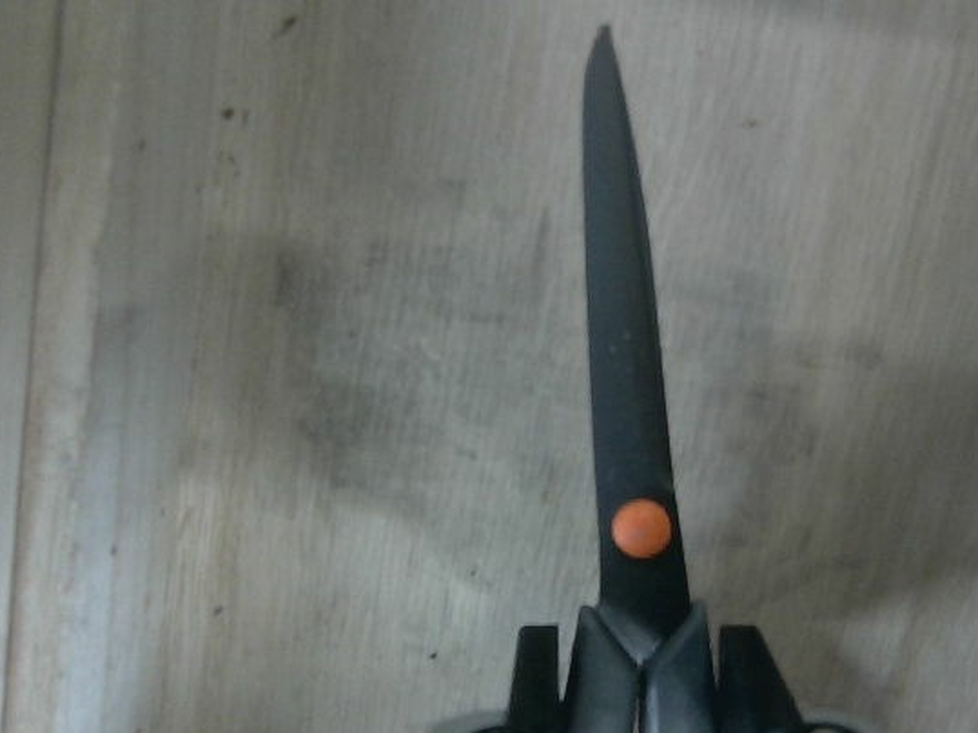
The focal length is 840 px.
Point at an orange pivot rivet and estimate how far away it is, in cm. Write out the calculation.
Position in the image: (643, 527)
Edge pixels: (641, 498), (641, 557)
Size in the image = 557 - 498 = 59 px
Actual size: about 1.0 cm
Depth = focal length * actual size / size in the image = 840 * 1.0 / 59 = 14.2 cm
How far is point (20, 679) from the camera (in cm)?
14.1
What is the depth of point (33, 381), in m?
0.128
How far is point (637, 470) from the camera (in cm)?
14.1
